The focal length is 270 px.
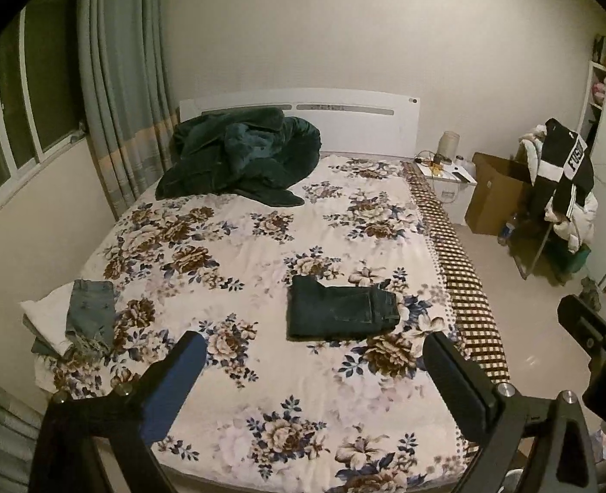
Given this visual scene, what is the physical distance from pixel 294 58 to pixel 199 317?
5.702 feet

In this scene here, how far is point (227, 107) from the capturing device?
69.42 inches

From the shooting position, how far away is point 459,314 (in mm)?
768

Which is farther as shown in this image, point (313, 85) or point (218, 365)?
point (313, 85)

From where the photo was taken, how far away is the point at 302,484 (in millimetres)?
449

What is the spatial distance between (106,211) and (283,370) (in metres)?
1.47

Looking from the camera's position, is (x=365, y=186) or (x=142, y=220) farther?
(x=365, y=186)

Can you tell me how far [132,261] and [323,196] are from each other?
3.186ft

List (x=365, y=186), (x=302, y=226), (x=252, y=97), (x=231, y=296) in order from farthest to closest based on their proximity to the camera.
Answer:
(x=252, y=97), (x=365, y=186), (x=302, y=226), (x=231, y=296)

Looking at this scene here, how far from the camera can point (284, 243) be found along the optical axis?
105.8cm

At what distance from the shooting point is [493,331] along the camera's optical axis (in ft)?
2.31

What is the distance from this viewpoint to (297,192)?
1.38m

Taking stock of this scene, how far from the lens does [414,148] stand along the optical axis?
1829 mm

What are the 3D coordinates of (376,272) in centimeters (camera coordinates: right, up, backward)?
(26.6, -9.4, -93.2)

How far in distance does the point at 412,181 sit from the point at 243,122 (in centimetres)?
108.5

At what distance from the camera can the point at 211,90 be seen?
1694 mm

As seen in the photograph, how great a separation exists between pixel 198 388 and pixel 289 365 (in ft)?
0.89

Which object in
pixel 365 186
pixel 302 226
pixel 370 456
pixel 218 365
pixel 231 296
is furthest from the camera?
pixel 365 186

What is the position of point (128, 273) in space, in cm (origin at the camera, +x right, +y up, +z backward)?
(-72.6, -10.3, -92.8)

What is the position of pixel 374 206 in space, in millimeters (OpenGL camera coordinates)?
(351, 199, -1274)

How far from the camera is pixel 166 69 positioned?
1496 mm

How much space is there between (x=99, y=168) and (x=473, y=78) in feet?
8.69

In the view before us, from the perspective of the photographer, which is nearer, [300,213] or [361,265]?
[361,265]
